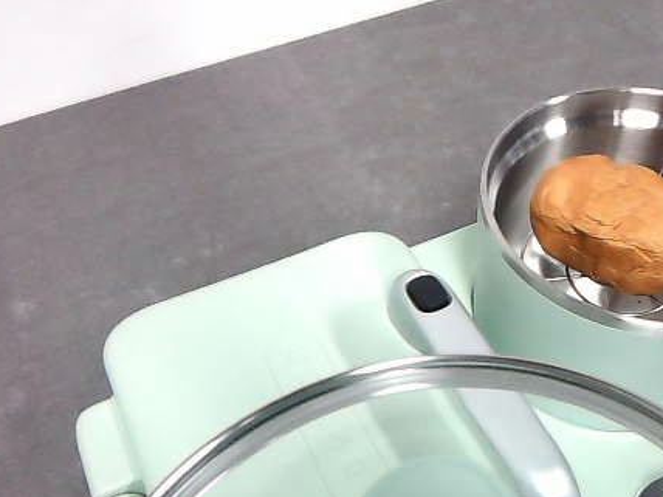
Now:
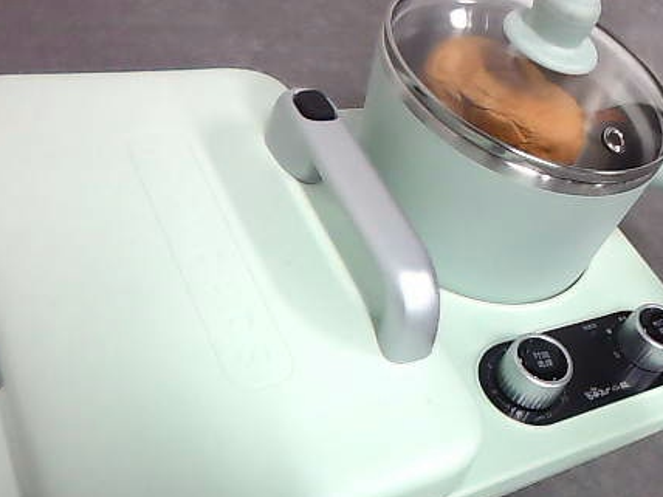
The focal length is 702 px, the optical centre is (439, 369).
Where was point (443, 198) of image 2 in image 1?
[570, 351]
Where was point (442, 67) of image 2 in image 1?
[549, 202]
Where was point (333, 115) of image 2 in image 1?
[448, 299]
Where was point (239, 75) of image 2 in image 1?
[359, 239]
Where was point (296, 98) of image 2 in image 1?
[411, 287]
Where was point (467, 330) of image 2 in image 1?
[618, 467]
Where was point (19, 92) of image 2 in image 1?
[167, 320]
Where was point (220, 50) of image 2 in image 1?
[339, 169]
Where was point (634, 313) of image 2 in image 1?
out of view
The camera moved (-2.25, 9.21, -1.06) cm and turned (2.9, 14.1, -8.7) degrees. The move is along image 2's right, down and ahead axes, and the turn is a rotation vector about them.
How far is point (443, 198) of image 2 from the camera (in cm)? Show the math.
In image 1: (570, 351)
Lens distortion: small
Without the rotation = (570, 351) rotated by (-2.9, -14.1, 8.7) degrees = (395, 393)
Shift in y = 393 - 198 = 195 px
Pixels from centre = 393 - 369 = 24 px
Depth = (focal length · move down - pixels from centre · move ahead) / shift = (702 · 9.21 - 24 · (-1.06)) / 195 = (6465.42 - (-25.44)) / 195 = 6490.86 / 195 = 33.3 cm
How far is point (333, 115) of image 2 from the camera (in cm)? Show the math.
In image 1: (448, 299)
Lens distortion: small
Without the rotation = (448, 299) rotated by (-2.9, -14.1, 8.7) degrees = (281, 322)
Shift in y = 322 - 115 = 207 px
Pixels from centre = 322 - 369 = -47 px
Depth = (focal length · move down - pixels from centre · move ahead) / shift = (702 · 9.21 - (-47) · (-1.06)) / 207 = (6465.42 - 49.82) / 207 = 6415.6 / 207 = 31.0 cm
